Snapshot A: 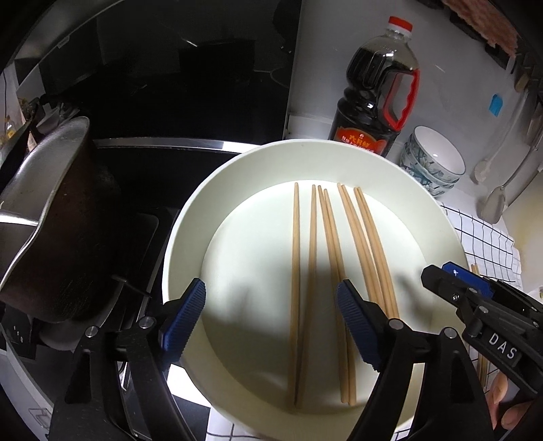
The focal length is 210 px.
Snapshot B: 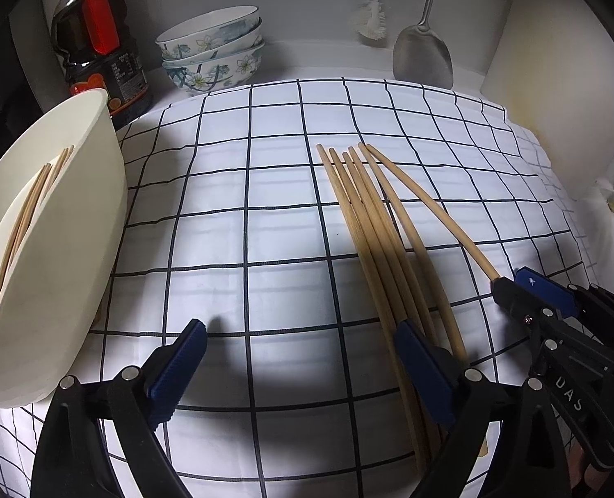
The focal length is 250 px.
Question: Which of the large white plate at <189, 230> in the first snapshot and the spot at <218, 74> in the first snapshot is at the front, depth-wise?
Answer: The large white plate at <189, 230> in the first snapshot is closer to the camera.

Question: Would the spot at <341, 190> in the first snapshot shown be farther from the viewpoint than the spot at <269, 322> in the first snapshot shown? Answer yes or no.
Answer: Yes

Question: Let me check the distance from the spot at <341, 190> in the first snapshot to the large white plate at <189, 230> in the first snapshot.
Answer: Looks like 7.2 inches.

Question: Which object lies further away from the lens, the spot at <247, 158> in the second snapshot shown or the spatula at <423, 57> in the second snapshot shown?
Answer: The spatula at <423, 57> in the second snapshot shown is deeper.

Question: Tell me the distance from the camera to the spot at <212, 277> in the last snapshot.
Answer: It's about 5.2 inches away.

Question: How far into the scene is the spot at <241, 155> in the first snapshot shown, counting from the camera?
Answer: Roughly 7.4 inches from the viewpoint.

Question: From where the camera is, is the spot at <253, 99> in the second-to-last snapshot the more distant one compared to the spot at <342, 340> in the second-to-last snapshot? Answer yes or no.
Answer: Yes

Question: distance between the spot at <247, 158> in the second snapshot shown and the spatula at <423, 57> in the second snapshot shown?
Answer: 9.7 inches or so.

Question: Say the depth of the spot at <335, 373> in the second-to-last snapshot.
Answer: Around 5.6 inches.

